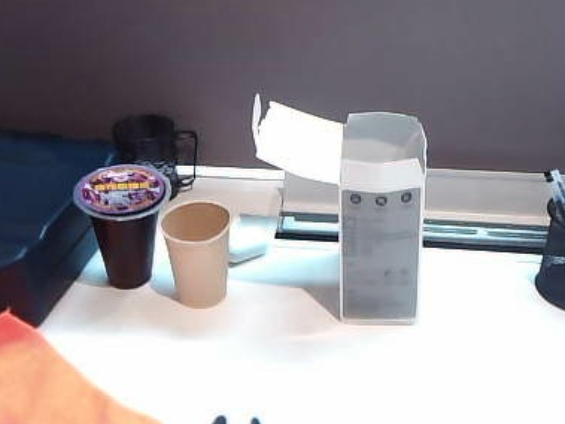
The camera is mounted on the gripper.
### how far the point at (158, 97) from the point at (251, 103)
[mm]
122 mm

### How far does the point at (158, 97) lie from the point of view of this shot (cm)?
87.9 cm

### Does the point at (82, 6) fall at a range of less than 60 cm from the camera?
No

